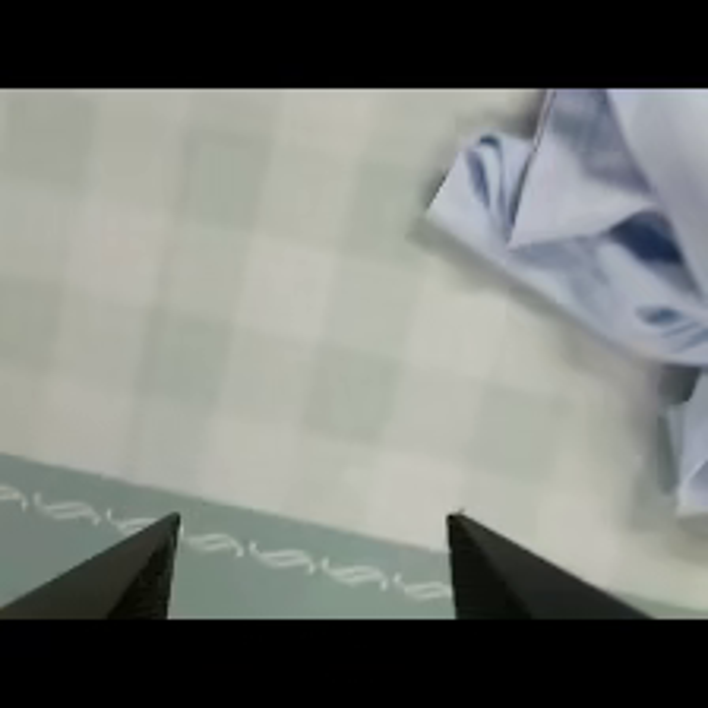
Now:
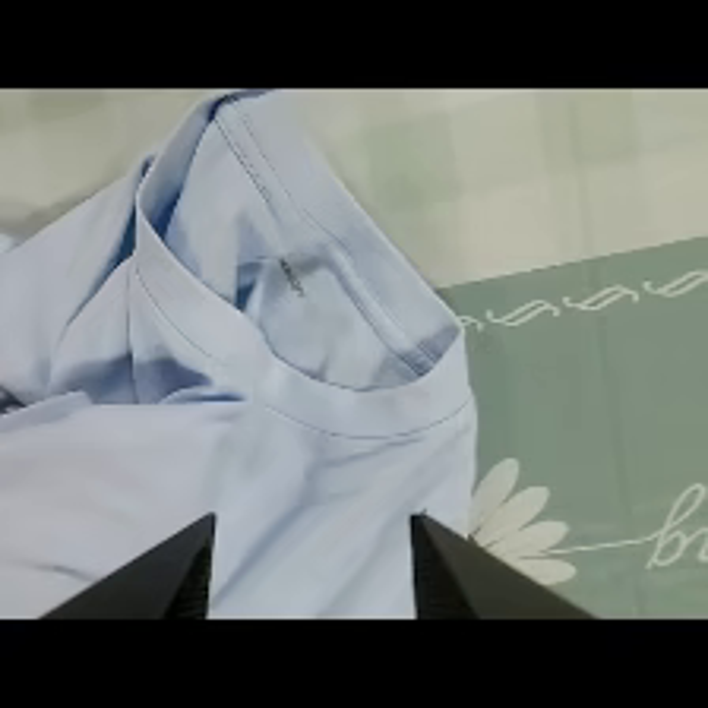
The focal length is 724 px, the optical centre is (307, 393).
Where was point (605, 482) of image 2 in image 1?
out of view
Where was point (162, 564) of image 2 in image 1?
on the gripper
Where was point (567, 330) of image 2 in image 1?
out of view
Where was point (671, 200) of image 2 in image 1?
out of view
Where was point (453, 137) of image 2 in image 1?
out of view
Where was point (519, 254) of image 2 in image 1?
out of view
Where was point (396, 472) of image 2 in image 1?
out of view
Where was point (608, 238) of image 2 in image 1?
out of view
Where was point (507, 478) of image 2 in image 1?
out of view
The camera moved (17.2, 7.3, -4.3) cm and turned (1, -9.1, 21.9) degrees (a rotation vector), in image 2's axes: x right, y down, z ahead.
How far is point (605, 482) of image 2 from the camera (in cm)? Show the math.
In image 1: out of view, so can't triangulate
Depth ~ 34.9 cm
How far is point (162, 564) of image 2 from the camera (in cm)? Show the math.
In image 1: it moves with the camera, so can't triangulate
Depth ~ 15.8 cm
